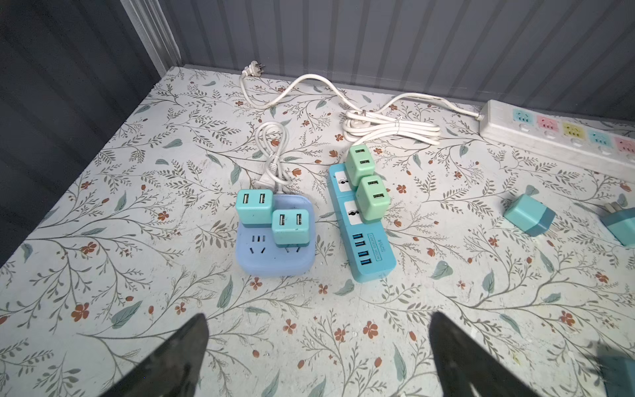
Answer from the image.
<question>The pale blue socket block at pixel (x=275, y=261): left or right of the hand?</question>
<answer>left</answer>
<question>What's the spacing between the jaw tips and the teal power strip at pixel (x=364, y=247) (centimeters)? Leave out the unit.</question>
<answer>19.0</answer>
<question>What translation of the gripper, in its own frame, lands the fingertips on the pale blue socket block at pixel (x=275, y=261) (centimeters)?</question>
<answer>left: 4.8, then down: 9.1, then forward: 14.2</answer>
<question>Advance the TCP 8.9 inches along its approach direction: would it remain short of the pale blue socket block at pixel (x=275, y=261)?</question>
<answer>No</answer>
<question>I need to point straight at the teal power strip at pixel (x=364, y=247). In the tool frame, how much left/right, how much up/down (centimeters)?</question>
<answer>right: 6.0, then down: 8.6</answer>
